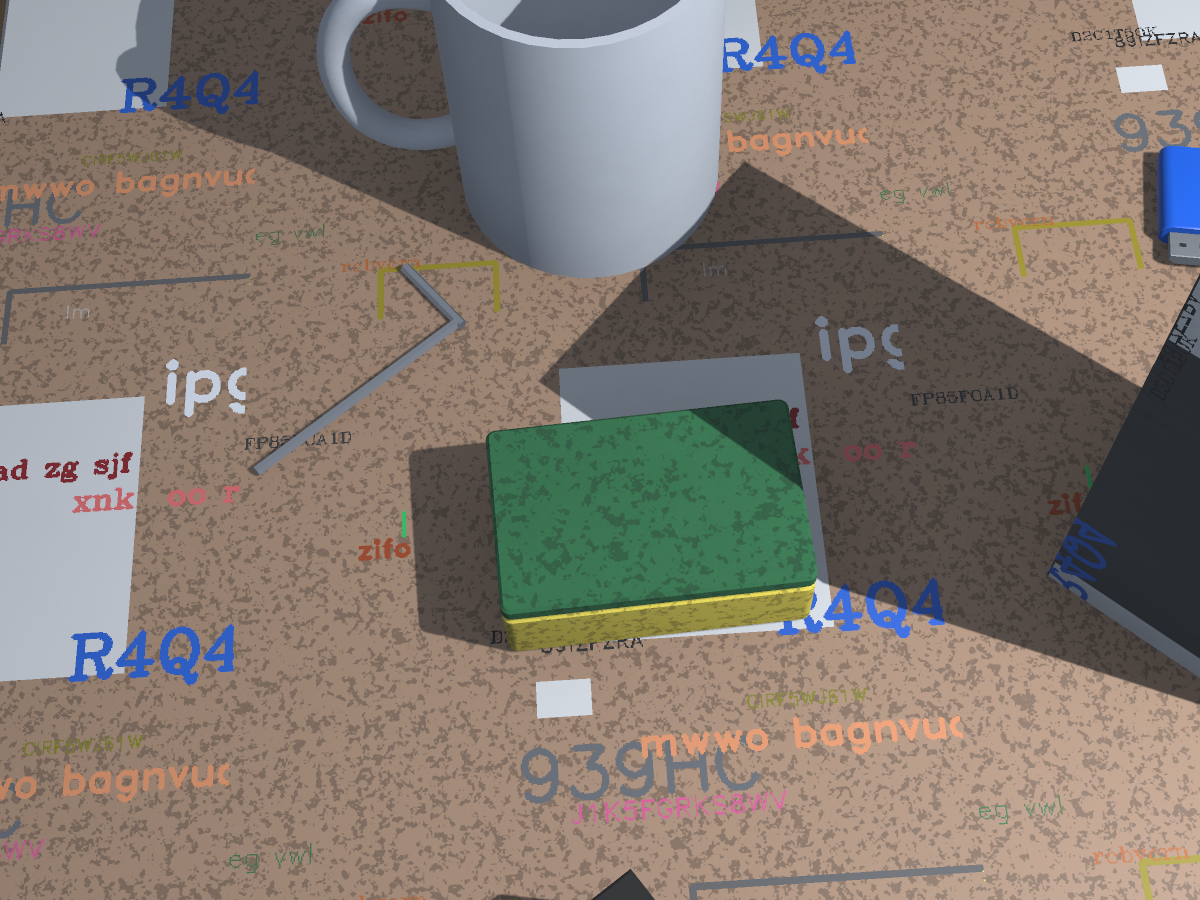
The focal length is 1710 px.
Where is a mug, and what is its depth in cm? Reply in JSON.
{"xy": [563, 120], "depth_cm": 47.5}
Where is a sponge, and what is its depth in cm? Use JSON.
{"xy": [649, 525], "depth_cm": 47.2}
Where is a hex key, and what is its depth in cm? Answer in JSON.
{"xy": [379, 378], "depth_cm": 52.9}
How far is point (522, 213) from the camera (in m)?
0.523
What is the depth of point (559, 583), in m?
0.465
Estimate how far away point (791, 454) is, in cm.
48.1
